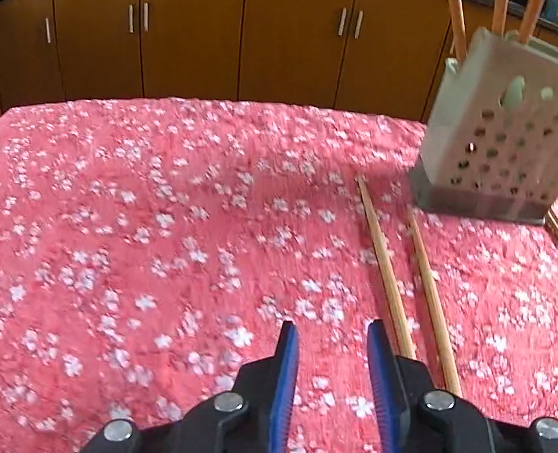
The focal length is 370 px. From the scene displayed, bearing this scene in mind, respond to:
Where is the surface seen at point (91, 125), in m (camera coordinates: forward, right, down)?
(0.321, -0.188, -0.100)

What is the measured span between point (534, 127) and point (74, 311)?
0.312 meters

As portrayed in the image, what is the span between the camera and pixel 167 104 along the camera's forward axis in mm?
355

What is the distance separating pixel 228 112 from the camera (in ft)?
1.144

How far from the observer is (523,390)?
0.156 meters

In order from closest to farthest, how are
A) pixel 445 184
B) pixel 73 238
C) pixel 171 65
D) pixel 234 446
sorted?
1. pixel 234 446
2. pixel 73 238
3. pixel 445 184
4. pixel 171 65

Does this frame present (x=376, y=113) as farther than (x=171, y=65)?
Yes

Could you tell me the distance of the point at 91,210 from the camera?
0.783 feet

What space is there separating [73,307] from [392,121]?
0.332 metres

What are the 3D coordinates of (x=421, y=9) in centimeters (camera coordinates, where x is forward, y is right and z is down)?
(109.0, 48.0, -79.7)

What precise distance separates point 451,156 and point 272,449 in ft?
0.740

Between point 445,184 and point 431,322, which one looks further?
point 445,184

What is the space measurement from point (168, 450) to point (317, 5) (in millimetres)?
1328

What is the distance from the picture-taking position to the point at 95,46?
116.3 cm

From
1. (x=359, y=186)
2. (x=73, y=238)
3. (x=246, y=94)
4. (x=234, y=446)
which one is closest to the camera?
(x=234, y=446)

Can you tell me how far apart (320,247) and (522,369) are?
14.6 cm

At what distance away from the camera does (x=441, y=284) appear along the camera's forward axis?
0.694ft

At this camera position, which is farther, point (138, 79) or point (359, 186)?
point (138, 79)

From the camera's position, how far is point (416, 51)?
120.9 centimetres

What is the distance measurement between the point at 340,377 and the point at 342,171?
0.566 feet

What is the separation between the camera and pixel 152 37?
1.166m

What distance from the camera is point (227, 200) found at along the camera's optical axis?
255mm

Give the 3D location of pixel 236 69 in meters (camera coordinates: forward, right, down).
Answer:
(1.278, -0.171, -0.580)
